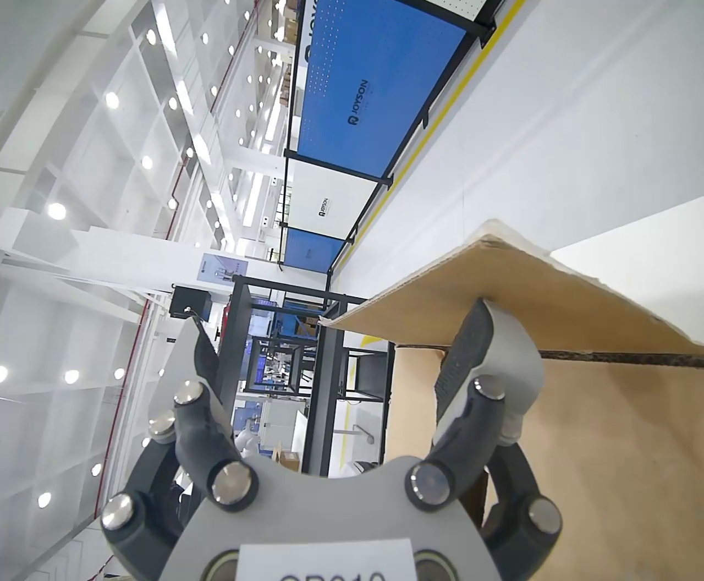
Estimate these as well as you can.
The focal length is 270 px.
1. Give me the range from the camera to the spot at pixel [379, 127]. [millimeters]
2357 millimeters
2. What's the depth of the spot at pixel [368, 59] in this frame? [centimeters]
186.4 centimeters
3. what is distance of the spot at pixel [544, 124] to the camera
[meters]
1.083 meters
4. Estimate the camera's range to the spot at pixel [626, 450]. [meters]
0.209 meters
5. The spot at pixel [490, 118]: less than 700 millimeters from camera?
nope
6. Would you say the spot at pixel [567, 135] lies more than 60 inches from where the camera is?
nope
